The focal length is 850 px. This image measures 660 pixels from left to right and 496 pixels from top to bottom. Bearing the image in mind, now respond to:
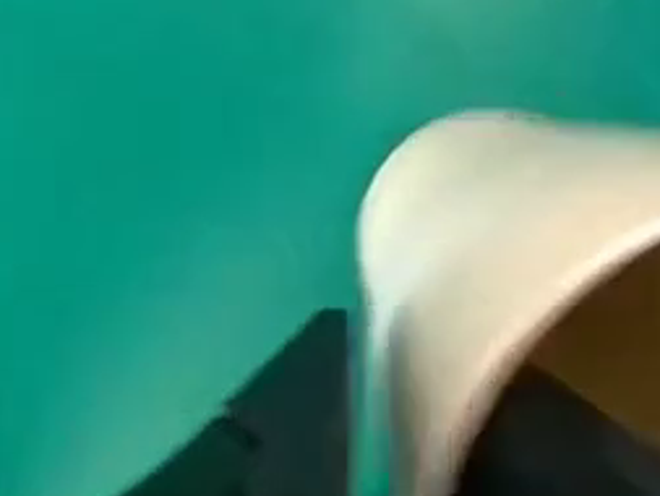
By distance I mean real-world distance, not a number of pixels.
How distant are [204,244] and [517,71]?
0.275 feet

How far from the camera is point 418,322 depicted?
11.1cm

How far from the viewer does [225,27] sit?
0.19 m

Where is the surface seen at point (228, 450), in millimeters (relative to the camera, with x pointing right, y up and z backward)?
(-8, -16, -68)

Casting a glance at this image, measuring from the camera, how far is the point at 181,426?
0.21 metres

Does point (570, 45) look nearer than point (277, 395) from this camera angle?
No

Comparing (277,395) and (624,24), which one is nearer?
(277,395)

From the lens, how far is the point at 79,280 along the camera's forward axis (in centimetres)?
20.0

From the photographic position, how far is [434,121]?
0.646 ft

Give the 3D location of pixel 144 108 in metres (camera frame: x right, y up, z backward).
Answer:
(-0.042, 0.032, -0.190)

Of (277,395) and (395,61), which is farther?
(395,61)

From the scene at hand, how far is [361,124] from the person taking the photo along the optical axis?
0.641 ft

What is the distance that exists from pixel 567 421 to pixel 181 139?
0.14 m

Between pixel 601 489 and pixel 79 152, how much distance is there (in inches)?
6.08

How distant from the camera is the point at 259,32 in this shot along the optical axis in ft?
0.62

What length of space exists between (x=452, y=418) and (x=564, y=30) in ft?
0.45

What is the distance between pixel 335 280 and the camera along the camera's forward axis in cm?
20.5

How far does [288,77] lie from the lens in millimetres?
191

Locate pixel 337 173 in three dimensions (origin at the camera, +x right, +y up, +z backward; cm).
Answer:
(0.2, 1.8, -19.8)

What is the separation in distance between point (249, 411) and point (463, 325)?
1.12 inches

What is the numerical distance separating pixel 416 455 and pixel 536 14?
13.2 cm
